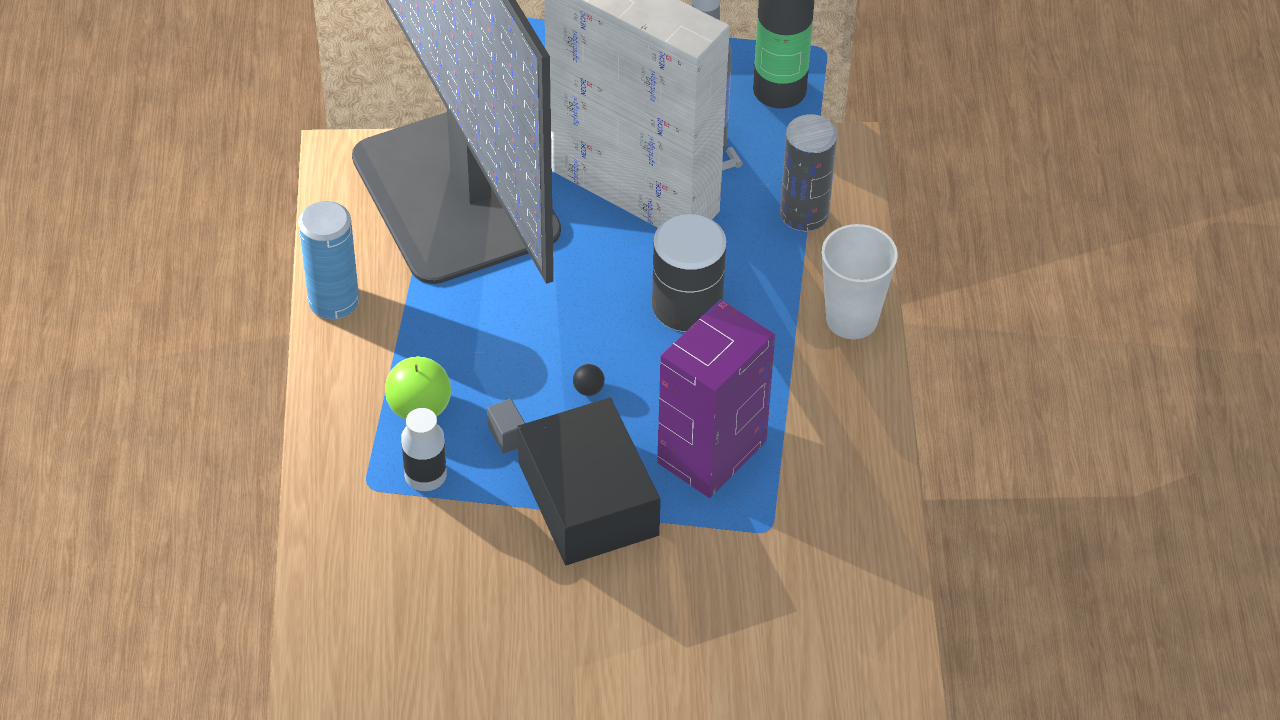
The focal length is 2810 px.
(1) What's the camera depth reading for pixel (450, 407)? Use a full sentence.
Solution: The z-distance from the camera to pixel (450, 407) is 2.86m.
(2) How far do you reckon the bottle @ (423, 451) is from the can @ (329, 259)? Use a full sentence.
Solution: Measured in 3D, the distance from the bottle @ (423, 451) to the can @ (329, 259) is 0.24m.
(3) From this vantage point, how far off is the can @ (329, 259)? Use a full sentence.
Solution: The depth of the can @ (329, 259) is 2.85m.
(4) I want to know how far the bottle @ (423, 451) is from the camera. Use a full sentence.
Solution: The bottle @ (423, 451) lies at roughly 2.75m from the camera.
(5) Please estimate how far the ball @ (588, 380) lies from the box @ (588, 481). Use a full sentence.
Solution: The distance of the ball @ (588, 380) from the box @ (588, 481) is about 0.15m.
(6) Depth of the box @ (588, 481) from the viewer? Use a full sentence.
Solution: In this image, the depth of the box @ (588, 481) is roughly 2.73m.
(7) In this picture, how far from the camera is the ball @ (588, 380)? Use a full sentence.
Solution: The ball @ (588, 380) appears at a camera distance of 2.85m.
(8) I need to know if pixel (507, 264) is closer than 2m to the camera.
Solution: nope
